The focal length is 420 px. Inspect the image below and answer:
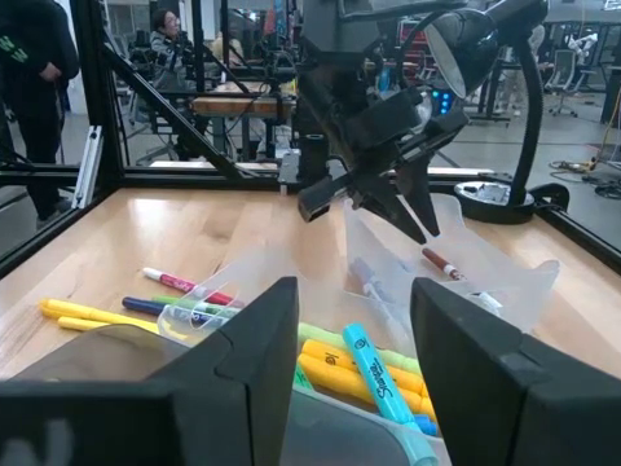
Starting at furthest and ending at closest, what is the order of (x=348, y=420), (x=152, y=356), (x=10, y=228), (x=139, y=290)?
1. (x=10, y=228)
2. (x=139, y=290)
3. (x=152, y=356)
4. (x=348, y=420)

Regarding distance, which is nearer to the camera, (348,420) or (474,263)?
(348,420)

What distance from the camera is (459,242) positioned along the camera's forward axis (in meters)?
0.49

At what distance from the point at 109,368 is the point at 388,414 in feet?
0.73

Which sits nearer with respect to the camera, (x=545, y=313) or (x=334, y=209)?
(x=545, y=313)

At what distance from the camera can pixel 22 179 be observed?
2.425 ft

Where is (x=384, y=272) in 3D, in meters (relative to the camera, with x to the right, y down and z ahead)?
(0.080, 0.042, 0.451)

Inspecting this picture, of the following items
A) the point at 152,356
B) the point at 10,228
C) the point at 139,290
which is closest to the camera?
the point at 152,356

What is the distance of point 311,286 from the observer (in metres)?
0.46

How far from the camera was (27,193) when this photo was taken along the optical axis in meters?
0.73

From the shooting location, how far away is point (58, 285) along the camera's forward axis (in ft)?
1.50

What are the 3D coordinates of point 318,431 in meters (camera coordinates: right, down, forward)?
(0.005, 0.123, 0.259)

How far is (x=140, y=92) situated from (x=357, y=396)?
1.985ft

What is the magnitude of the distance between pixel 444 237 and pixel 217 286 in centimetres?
27.7

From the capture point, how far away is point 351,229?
1.635ft

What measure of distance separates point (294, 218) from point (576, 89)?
4.67 meters

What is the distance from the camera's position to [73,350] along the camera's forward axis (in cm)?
35.0

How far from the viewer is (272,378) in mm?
76

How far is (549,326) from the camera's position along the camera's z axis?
1.334ft

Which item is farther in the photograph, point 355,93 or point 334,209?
point 334,209

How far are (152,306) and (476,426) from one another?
393 millimetres

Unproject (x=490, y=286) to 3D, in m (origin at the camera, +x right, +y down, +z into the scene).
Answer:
(0.191, 0.057, 0.444)
